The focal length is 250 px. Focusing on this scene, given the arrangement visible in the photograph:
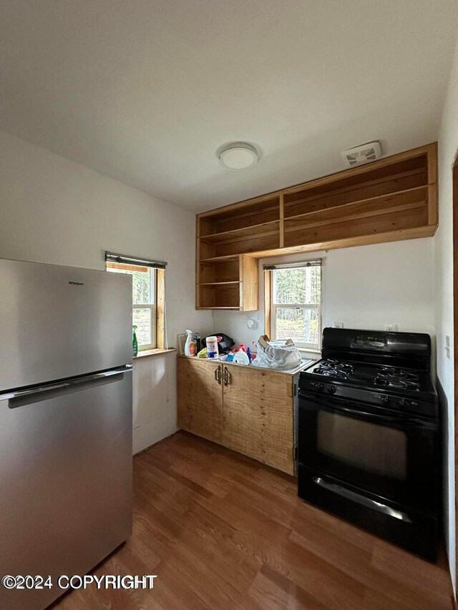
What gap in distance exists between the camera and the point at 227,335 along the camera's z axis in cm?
313

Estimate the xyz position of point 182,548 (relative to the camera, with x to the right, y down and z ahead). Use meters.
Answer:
(-0.28, 1.45, 1.50)

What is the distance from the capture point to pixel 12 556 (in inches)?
42.4

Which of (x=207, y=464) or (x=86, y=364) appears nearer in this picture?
(x=86, y=364)

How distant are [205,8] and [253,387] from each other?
2296 millimetres

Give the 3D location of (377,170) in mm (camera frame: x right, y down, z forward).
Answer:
(1146, -1038, 1954)

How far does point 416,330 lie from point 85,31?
2.62 m

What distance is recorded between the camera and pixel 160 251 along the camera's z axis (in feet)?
8.58

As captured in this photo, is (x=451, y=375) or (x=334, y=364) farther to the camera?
(x=334, y=364)

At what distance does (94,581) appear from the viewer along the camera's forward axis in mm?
1329

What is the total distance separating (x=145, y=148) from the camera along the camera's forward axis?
5.75 ft

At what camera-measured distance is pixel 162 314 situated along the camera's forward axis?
2676 millimetres

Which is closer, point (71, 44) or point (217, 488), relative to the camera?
point (71, 44)

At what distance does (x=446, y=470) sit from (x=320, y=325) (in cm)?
132

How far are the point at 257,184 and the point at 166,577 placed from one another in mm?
2781

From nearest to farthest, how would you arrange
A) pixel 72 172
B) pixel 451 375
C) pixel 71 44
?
1. pixel 71 44
2. pixel 451 375
3. pixel 72 172

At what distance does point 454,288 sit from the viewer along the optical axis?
1.19 meters

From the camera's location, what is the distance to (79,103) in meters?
1.36

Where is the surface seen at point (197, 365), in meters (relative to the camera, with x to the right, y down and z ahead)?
(-0.33, 0.64, 2.66)

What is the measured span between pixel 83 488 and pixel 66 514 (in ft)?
0.37

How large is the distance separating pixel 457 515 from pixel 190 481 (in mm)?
1703

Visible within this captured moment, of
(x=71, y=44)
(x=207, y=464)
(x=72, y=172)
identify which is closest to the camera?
(x=71, y=44)

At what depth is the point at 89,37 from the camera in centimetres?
103
